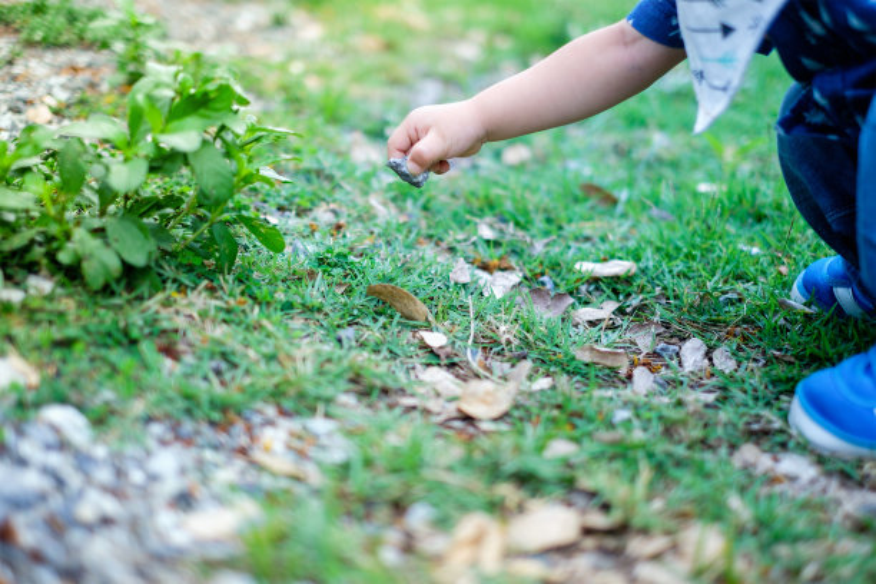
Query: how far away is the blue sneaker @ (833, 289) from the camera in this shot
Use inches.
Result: about 30.8 in
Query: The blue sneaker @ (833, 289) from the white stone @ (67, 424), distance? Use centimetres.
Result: about 55.5 cm
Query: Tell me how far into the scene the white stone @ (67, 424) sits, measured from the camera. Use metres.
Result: about 0.597 m
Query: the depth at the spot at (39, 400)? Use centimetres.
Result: about 60.3 cm
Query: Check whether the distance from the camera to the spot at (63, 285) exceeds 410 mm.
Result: yes
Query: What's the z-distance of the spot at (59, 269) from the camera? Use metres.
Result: about 0.679 m
